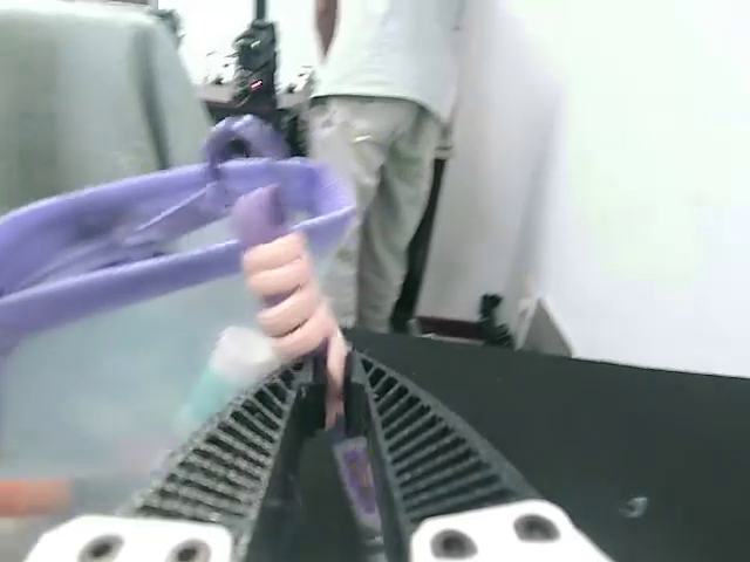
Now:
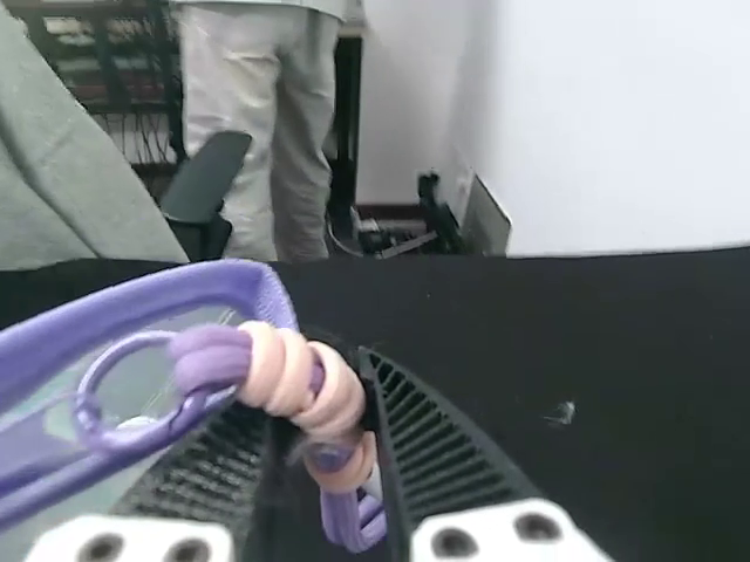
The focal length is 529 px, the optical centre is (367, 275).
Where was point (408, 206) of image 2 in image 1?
[468, 324]
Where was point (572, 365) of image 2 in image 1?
[645, 464]
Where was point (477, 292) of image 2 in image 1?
[551, 383]
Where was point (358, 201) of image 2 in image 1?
[420, 313]
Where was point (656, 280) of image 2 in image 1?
[732, 400]
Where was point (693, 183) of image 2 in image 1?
out of view
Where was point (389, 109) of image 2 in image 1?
[460, 230]
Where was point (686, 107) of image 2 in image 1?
out of view
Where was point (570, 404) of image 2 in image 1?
[641, 498]
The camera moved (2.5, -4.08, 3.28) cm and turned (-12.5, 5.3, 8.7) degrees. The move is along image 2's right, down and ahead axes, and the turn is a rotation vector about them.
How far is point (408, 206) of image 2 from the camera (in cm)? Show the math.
Match in image 1: (468, 324)
Lens distortion: small
With the camera's turn undone = (468, 324) rotated by (12.5, -5.3, -8.7) degrees = (416, 196)
Parallax in y = 196 - 206 = -10 px
Pixels from centre = 196 - 275 = -79 px
Depth = (focal length * move down - pixels from centre * move ahead) / parallax = (529 * (-4.08) - (-79) * 3.28) / (-10) = (-2158.32 - (-259.12)) / (-10) = -1899.2 / (-10) = 189.9 cm
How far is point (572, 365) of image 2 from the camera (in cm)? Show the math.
Match in image 1: (645, 464)
Lens distortion: small
With the camera's turn undone = (645, 464) rotated by (12.5, -5.3, -8.7) degrees = (590, 300)
Parallax in y = 300 - 365 = -65 px
Pixels from centre = 300 - 275 = 25 px
Depth = (focal length * move down - pixels from centre * move ahead) / parallax = (529 * (-4.08) - 25 * 3.28) / (-65) = (-2158.32 - 82) / (-65) = -2240.32 / (-65) = 34.5 cm
